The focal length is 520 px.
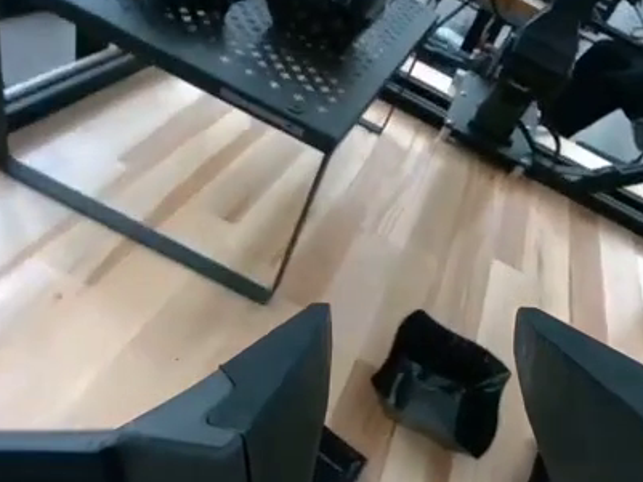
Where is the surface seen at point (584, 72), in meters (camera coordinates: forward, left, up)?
(1.654, -0.888, 0.571)

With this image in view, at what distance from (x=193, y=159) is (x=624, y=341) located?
44.9cm

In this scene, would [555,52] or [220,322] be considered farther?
[555,52]

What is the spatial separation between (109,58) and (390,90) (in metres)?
0.328

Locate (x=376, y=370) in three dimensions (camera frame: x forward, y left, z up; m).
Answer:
(0.375, -0.040, -0.094)

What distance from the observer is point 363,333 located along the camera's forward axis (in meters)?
0.396

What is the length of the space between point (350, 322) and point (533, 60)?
385 mm

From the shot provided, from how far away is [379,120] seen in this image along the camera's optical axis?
642 millimetres

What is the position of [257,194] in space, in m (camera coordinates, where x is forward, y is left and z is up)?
(0.476, 0.056, 0.042)

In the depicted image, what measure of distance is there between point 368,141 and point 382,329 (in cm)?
27.0

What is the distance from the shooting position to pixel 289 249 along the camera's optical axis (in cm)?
35.6

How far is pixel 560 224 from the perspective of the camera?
60.2cm

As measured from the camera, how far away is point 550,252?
21.85 inches

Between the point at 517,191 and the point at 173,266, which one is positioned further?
the point at 517,191

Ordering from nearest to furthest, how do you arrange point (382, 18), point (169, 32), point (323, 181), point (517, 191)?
point (169, 32), point (382, 18), point (323, 181), point (517, 191)

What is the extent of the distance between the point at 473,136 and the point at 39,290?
1.657 ft

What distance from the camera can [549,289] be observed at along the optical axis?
0.505 meters

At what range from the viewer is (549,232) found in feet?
1.908

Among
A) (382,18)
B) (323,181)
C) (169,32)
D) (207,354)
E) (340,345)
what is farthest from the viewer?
(323,181)

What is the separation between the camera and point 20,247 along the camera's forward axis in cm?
36.6

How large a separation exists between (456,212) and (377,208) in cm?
9.8

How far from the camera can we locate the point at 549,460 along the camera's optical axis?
0.086 m

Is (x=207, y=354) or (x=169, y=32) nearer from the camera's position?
(x=169, y=32)
